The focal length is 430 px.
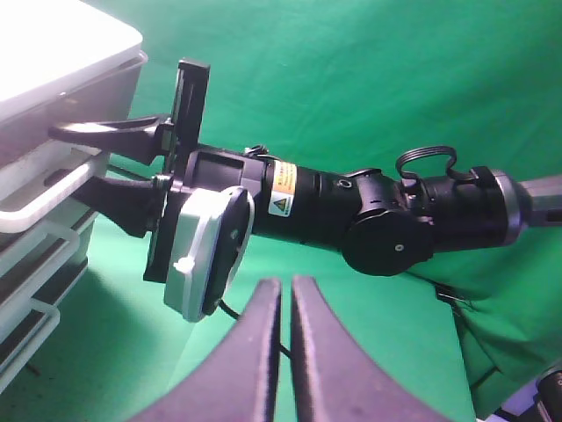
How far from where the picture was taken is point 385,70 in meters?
0.540

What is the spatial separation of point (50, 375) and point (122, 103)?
0.889 feet

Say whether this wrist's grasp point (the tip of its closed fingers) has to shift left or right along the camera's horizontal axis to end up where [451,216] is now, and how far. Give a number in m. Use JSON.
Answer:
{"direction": "right", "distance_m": 0.120}

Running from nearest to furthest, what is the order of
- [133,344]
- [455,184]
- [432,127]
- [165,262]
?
[165,262] < [455,184] < [133,344] < [432,127]

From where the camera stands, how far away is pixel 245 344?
8.4 cm

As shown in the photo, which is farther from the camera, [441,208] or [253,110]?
[253,110]

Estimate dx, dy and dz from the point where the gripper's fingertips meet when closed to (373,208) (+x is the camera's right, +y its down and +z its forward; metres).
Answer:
(0.060, -0.024, 0.171)

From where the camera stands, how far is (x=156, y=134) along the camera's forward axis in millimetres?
294

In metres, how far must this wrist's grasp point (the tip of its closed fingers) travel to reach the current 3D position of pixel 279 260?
0.560

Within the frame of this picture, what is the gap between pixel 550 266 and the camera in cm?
64.6

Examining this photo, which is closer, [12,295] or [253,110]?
[12,295]

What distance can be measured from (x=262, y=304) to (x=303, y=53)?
491 mm

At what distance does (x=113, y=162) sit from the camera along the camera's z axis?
70.5cm

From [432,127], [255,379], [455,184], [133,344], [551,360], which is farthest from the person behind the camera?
[551,360]

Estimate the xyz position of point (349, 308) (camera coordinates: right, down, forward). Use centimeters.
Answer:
(10.2, 16.8, 65.3)

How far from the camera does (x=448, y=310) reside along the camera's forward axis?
0.744 meters

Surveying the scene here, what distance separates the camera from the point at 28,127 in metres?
0.281

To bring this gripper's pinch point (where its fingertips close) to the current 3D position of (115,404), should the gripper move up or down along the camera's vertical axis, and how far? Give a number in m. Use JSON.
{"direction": "down", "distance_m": 0.170}

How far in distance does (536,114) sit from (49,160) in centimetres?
53.8

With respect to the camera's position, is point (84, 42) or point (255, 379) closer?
point (255, 379)

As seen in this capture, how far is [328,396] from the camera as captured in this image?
0.219 ft

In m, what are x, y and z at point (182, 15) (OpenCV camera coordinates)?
(-0.124, -0.227, 0.545)

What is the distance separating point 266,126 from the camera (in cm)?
60.9

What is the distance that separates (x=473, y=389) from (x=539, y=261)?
0.843ft

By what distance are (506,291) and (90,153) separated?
65.5 centimetres

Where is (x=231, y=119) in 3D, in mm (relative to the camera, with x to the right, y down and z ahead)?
(-71, -110, 613)

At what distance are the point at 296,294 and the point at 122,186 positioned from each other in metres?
0.219
